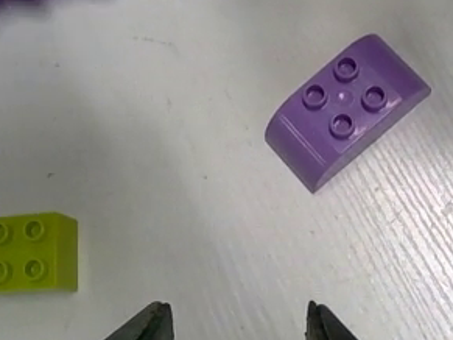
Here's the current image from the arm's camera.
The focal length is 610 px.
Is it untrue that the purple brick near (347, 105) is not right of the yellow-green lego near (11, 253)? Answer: yes
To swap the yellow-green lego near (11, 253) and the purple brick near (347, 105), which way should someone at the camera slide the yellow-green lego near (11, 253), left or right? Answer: right
